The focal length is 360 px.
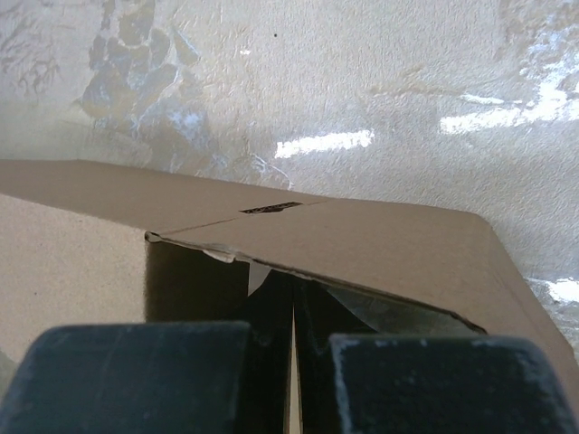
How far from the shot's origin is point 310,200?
135mm

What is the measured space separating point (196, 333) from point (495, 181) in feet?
0.375

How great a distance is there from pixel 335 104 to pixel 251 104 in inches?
1.60

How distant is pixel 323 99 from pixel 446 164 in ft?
0.176

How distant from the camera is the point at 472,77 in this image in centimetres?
11.6

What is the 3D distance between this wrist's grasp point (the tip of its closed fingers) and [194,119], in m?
0.088

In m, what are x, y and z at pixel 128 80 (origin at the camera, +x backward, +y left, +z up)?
(-0.195, 0.094, 0.079)

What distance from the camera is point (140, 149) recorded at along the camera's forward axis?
0.647 feet

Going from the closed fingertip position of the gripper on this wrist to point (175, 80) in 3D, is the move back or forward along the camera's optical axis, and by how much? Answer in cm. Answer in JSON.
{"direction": "forward", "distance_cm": 2.9}

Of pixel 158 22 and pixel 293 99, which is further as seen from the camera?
pixel 158 22

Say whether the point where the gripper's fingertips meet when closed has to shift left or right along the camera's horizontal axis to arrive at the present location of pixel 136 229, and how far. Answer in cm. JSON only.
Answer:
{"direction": "left", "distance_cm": 3.0}

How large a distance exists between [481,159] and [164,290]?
0.346ft

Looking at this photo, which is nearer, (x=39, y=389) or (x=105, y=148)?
(x=39, y=389)

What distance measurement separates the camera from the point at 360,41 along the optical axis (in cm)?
13.2

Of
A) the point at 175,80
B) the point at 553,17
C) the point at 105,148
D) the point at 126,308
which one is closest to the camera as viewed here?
the point at 126,308

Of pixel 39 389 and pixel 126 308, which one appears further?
pixel 126 308

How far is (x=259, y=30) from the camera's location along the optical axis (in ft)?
0.500

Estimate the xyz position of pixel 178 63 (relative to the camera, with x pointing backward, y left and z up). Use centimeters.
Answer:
(-17.6, 5.9, 7.9)

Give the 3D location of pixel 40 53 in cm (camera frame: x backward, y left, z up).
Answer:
(-23.4, 17.0, 11.2)

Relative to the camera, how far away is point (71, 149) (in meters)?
0.229

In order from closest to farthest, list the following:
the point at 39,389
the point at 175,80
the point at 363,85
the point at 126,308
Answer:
the point at 39,389 < the point at 126,308 < the point at 363,85 < the point at 175,80

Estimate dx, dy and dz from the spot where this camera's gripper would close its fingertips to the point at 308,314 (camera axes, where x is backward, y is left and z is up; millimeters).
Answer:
(63, -4, -4)

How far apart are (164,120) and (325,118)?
3.64 inches

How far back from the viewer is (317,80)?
0.142 meters

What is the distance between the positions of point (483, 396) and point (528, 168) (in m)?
0.105

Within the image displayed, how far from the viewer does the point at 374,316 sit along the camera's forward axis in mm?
140

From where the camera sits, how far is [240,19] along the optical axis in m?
0.156
